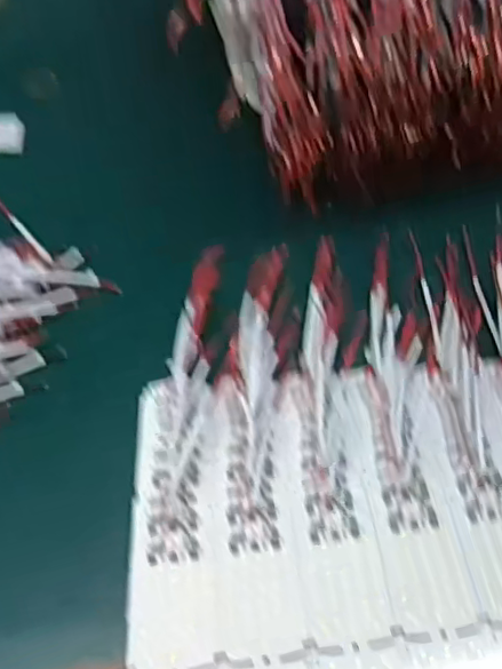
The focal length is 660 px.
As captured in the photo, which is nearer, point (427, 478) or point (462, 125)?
point (427, 478)

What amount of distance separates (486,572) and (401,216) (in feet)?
1.156

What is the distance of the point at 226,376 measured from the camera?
0.494 m

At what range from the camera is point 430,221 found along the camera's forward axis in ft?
1.999

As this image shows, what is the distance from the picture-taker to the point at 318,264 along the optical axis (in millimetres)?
564

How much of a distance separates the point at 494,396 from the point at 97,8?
62.6cm

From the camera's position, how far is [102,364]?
0.540 meters

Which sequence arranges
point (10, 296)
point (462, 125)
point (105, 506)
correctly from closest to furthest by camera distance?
point (105, 506) → point (10, 296) → point (462, 125)

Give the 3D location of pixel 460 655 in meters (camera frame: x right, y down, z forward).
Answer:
(0.115, 0.176, 0.329)

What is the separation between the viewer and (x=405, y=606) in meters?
0.353

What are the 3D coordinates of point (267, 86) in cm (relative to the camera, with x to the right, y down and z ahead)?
(1.7, -19.4, 58.7)

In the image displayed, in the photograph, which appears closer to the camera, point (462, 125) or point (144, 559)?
point (144, 559)

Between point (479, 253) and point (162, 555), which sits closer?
point (162, 555)

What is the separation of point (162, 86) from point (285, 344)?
1.190ft

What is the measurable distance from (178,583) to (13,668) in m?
0.128

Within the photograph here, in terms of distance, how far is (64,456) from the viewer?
494 mm

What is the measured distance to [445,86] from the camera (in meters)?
0.593

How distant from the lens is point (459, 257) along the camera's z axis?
56.6cm

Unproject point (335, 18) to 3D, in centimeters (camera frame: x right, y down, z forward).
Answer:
(6.9, -23.5, 56.2)

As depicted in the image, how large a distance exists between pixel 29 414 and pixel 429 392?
29.9cm

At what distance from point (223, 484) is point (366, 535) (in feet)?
0.334

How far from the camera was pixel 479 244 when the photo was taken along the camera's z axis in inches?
22.63

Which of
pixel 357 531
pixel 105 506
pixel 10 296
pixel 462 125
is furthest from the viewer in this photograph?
pixel 462 125
